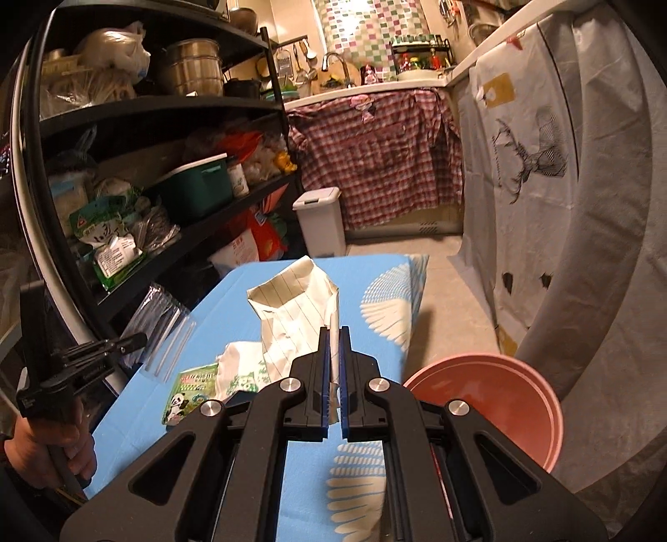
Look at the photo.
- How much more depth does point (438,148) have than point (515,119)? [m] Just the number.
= 0.694
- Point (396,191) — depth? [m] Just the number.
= 1.182
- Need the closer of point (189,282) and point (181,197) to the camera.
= point (181,197)
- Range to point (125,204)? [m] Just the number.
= 0.424
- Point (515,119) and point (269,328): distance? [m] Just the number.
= 0.526
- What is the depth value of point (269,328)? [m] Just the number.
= 0.148
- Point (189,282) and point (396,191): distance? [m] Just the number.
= 0.990
